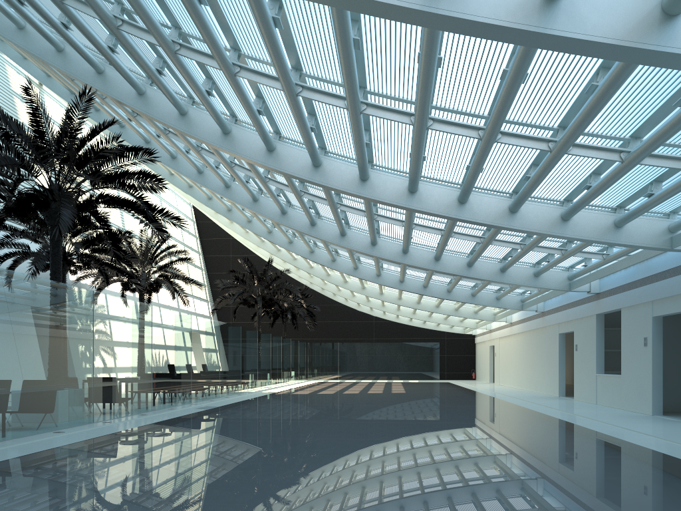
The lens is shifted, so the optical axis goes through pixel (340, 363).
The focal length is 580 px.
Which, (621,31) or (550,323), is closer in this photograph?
(621,31)

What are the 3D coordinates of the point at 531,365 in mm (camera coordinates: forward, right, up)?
(24967, 8205, -93)

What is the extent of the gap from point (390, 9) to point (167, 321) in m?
11.7

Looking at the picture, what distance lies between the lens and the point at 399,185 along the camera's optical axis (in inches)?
434

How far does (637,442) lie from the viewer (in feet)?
29.8

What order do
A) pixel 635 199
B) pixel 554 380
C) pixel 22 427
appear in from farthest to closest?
pixel 554 380 → pixel 635 199 → pixel 22 427

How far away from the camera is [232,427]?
11201 mm

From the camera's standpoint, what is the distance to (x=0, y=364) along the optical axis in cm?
883

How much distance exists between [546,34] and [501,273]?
1238cm

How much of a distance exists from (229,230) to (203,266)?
7184 mm

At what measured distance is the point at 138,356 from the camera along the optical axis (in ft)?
44.7

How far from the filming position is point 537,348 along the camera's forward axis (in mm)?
23936

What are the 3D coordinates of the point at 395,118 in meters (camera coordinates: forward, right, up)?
(8.11, 0.77, 3.43)

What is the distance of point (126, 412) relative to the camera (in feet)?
42.6

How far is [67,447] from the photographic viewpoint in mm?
8543

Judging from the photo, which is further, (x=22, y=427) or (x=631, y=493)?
(x=22, y=427)

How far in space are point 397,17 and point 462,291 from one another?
18351 millimetres

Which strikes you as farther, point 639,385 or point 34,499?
point 639,385

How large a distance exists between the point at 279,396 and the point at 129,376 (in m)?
9.14

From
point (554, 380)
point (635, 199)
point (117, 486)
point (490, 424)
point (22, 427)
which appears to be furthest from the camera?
point (554, 380)

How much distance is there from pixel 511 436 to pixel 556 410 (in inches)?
229

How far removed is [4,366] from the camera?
8.91 m

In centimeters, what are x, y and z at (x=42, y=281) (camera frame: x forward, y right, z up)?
(990, -508, 140)
